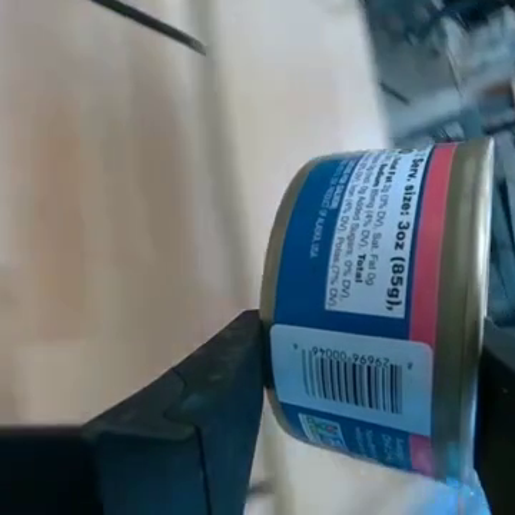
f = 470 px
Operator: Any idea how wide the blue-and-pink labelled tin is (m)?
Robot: Roughly 0.043 metres
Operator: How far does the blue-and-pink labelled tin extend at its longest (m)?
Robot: Roughly 0.066 metres
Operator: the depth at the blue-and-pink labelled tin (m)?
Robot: Roughly 0.085 metres
